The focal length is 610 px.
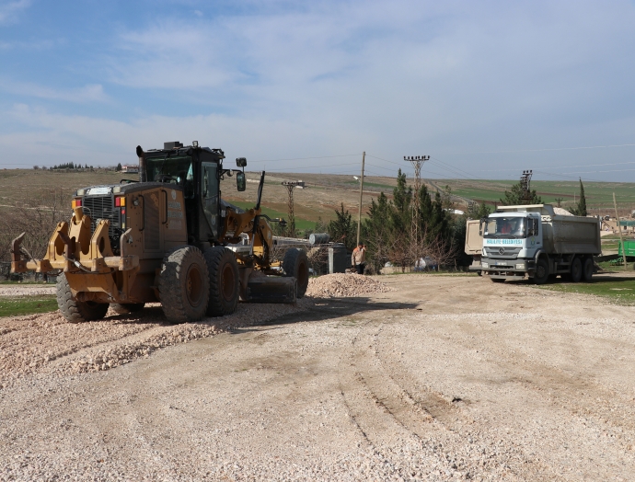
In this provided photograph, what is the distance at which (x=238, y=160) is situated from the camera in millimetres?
13484

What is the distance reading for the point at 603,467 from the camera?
476cm

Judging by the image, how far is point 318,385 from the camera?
24.0ft

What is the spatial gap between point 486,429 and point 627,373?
332 centimetres

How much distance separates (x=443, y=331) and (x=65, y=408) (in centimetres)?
693

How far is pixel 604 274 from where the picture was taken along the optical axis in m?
32.7

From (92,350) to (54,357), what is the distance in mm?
556

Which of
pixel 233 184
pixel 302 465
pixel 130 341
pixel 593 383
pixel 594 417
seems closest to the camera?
pixel 302 465

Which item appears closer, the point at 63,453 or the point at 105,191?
the point at 63,453

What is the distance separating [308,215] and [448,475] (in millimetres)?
70053

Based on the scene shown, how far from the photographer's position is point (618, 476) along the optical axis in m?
4.60

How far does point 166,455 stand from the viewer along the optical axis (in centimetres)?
504

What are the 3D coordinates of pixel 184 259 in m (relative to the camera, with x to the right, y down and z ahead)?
(-2.45, 0.35, 11.14)

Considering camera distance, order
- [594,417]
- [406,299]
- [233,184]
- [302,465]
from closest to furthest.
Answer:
[302,465]
[594,417]
[233,184]
[406,299]

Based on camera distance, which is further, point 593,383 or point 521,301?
point 521,301

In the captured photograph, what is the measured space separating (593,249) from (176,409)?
2558 centimetres

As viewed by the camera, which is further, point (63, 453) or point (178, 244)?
point (178, 244)

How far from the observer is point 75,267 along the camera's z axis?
10.5 meters

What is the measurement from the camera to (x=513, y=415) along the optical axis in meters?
6.07

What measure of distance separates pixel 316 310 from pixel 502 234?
11.7 metres

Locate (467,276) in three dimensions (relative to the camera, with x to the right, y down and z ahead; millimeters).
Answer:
(7346, 1730, 29562)

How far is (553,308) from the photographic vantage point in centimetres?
1498

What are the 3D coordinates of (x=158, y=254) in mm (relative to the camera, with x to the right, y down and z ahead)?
(-3068, 258, 11703)
